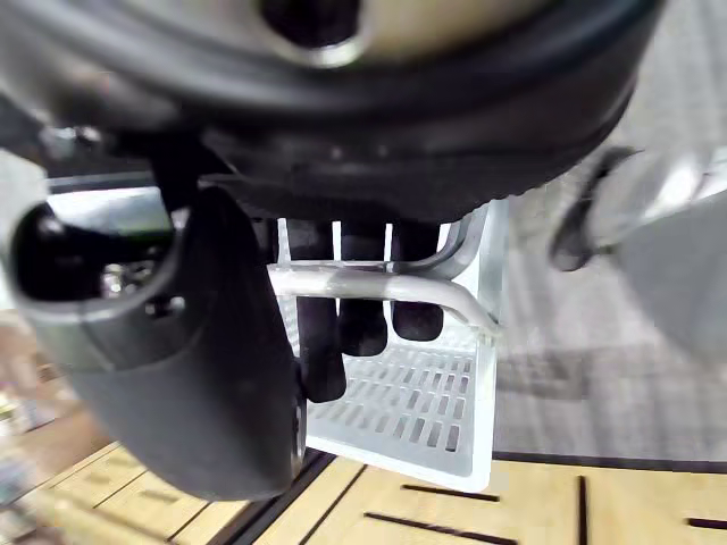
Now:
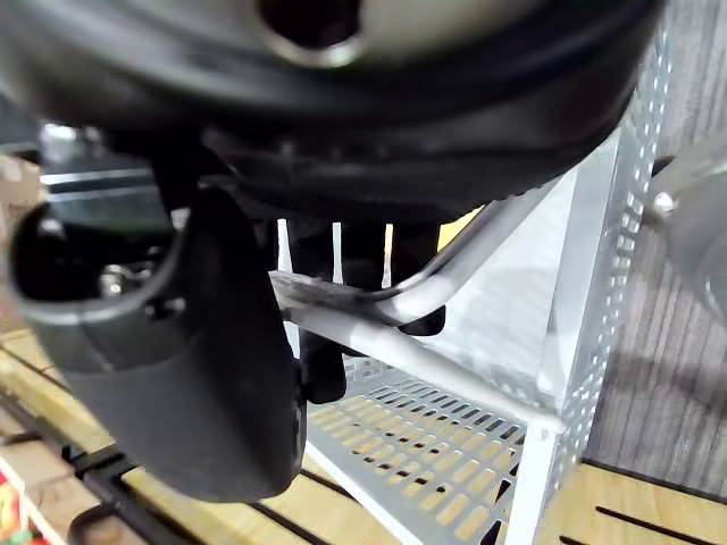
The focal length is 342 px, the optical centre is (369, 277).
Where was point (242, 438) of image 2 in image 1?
on the gripper
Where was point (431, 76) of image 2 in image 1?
on the gripper
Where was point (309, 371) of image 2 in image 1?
on the gripper
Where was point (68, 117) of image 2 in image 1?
on the gripper
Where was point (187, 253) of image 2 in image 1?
on the gripper
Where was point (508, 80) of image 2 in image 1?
on the gripper
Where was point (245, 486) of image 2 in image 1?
on the gripper
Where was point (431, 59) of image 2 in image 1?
on the gripper
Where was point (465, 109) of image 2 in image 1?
on the gripper
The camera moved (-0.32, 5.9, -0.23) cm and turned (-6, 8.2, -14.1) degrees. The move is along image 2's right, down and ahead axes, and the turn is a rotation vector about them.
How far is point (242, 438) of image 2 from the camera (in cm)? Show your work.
Same point in image 1: it moves with the camera, so can't triangulate
Depth ≈ 6.7 cm
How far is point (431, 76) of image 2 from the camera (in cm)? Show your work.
Same point in image 1: it moves with the camera, so can't triangulate
Depth ≈ 4.0 cm
